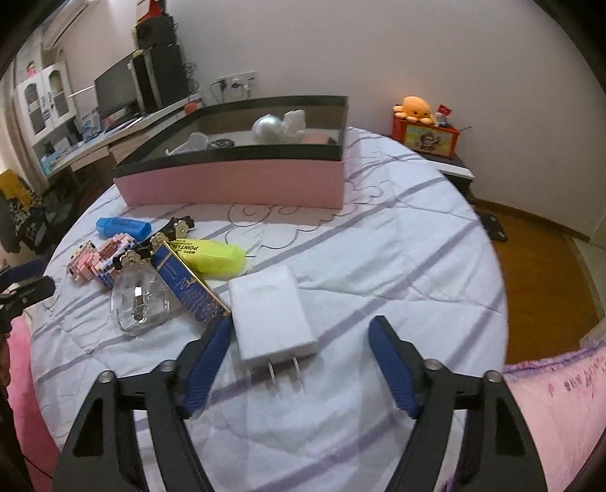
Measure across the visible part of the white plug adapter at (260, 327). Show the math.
Physical size ≈ 3.6 cm
Endpoints: (236, 335), (304, 314)
Size in pixels = √((304 - 236)² + (335 - 314)²) = 71 px
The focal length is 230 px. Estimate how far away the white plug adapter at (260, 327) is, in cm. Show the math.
Depth = focal length × physical size / size in pixels = 230 × 3.6 / 71 = 11.7 cm
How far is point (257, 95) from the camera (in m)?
1.063
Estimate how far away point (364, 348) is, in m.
0.116
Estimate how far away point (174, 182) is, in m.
0.209
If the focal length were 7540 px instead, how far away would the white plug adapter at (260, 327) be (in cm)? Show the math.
Depth = focal length × physical size / size in pixels = 7540 × 3.6 / 71 = 382.3 cm
